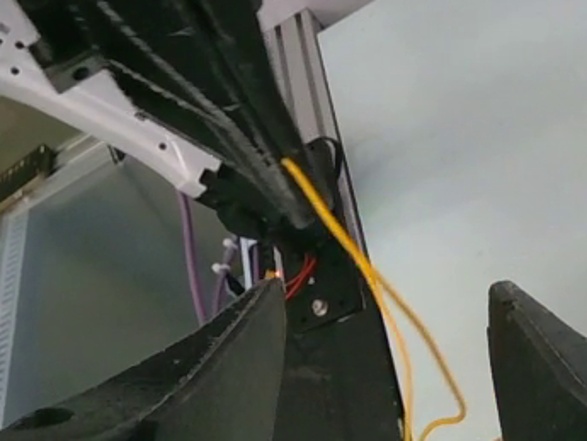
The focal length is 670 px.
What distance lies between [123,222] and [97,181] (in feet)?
0.333

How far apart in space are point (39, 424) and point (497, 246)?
493 mm

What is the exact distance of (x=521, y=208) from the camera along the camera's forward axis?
0.529 meters

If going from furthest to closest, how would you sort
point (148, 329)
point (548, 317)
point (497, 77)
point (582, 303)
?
point (148, 329) > point (497, 77) > point (582, 303) > point (548, 317)

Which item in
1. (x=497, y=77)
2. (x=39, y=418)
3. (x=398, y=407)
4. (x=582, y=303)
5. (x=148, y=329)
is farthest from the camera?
(x=148, y=329)

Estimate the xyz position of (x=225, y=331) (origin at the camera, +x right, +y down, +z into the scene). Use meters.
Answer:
(-0.011, 0.018, 0.111)

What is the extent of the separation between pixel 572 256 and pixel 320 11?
46.7 centimetres

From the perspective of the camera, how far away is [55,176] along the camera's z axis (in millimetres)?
968

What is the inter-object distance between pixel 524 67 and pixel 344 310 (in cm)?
27.6

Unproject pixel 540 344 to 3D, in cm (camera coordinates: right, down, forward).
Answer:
(3.7, 1.9, 9.7)

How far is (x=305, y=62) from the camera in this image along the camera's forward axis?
0.767 meters

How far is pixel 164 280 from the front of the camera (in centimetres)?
74.3

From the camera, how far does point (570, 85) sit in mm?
551

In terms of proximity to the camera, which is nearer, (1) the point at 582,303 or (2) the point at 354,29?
(1) the point at 582,303

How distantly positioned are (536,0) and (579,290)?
0.987ft

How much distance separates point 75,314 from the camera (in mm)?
805

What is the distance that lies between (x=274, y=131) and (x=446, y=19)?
1.717 feet

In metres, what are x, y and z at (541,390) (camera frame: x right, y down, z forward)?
(0.034, 0.024, 0.089)

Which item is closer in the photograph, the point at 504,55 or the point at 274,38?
the point at 504,55

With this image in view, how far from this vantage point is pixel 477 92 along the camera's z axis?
23.88 inches

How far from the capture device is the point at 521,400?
104 mm

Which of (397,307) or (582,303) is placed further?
(397,307)

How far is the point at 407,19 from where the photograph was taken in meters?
0.704
